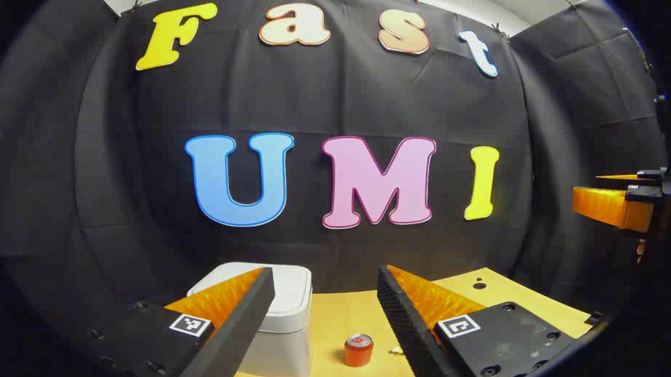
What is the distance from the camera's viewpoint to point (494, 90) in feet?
2.31

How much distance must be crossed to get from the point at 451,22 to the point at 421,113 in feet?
1.88

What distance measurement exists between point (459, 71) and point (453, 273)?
2.924 ft

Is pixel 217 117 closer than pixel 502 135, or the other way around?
pixel 217 117

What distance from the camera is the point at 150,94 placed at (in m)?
0.57

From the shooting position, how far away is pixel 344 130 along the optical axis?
0.68 m

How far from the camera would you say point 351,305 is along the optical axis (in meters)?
0.74

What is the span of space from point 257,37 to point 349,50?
330mm

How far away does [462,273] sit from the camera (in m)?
0.81

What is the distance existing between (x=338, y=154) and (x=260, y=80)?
14.46 inches

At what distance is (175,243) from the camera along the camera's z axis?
0.67 meters

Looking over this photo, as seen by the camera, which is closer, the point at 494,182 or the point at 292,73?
the point at 292,73

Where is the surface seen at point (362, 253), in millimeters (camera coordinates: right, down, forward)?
(93, 251, 761)

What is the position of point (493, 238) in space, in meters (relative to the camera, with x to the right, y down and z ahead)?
(0.649, 0.248, 0.784)

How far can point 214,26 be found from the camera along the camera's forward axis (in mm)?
578

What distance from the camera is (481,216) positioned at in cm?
75.1

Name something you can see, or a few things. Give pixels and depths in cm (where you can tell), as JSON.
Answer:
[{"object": "small pale scrap", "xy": [397, 350]}, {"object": "red pop can", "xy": [359, 350]}, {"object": "white desktop bin", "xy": [286, 321], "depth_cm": 31.1}]
